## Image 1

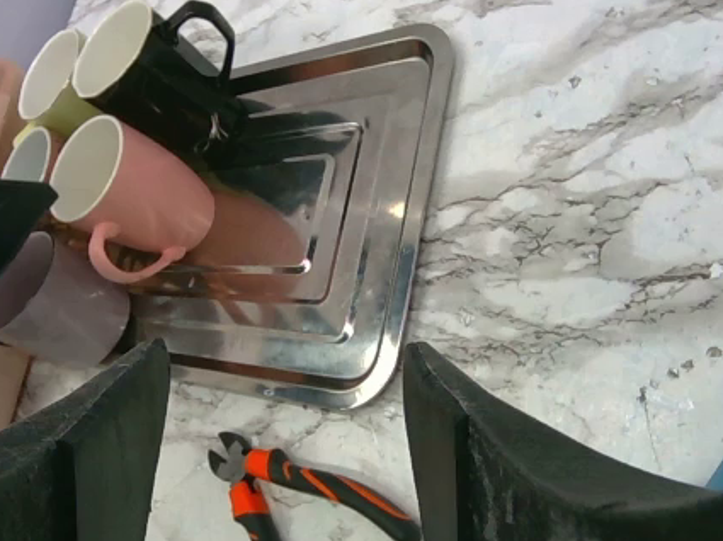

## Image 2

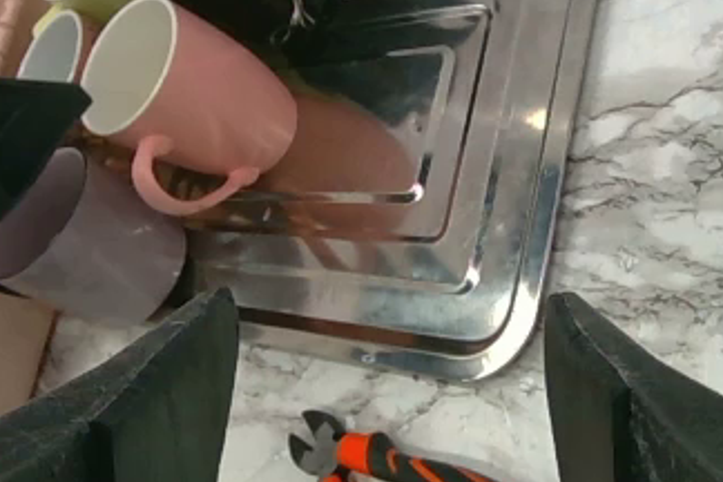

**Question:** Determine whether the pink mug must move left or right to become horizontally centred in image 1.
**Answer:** right

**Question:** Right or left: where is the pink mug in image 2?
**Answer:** left

